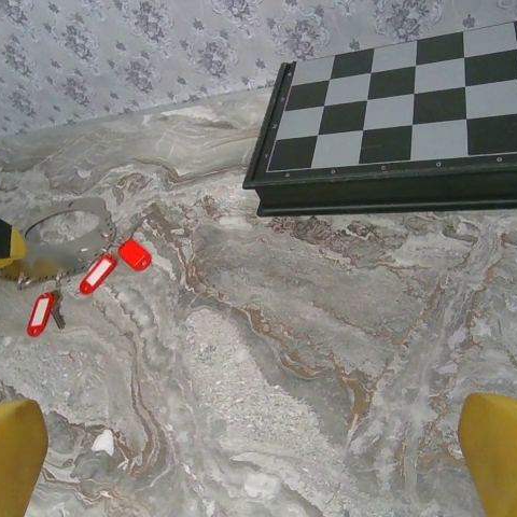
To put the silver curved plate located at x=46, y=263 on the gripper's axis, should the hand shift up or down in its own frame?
Down.
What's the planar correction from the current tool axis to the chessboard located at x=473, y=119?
Right by 175 millimeters / up by 32 millimeters.
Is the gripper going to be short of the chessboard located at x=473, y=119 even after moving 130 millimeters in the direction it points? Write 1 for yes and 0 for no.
1
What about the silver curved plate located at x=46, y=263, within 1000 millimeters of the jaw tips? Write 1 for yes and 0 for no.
1
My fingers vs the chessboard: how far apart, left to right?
Right by 175 millimeters.
